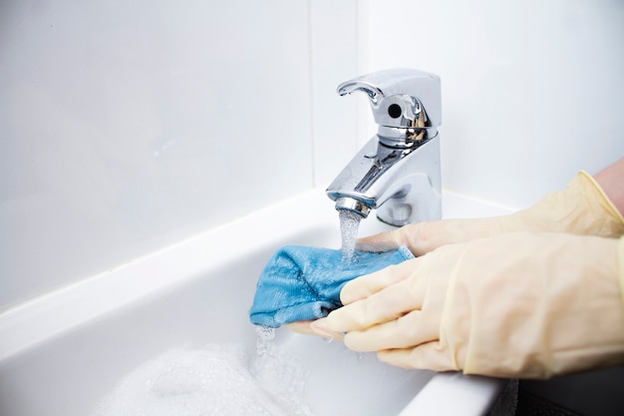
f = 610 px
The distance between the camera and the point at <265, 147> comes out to 660 mm.
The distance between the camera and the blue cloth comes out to 537 mm.
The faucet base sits 603 mm from the camera.
